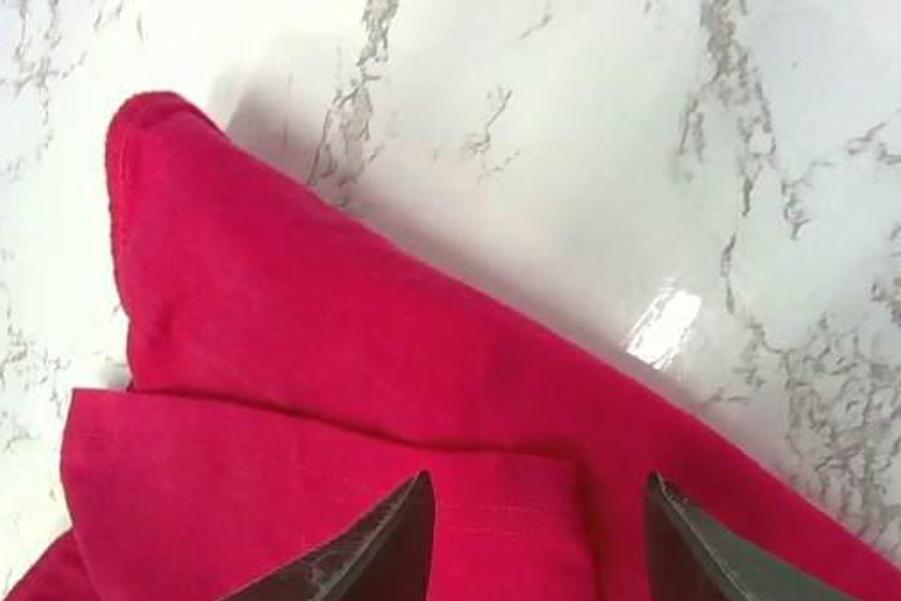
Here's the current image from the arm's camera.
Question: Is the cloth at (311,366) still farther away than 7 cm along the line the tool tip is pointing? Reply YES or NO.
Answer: NO

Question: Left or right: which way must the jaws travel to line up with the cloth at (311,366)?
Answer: Confirmed: left.

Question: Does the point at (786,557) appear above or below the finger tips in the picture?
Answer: In the picture, the point at (786,557) is below the finger tips.

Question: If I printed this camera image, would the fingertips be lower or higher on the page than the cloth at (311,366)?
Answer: The fingertips are lower in the camera image.

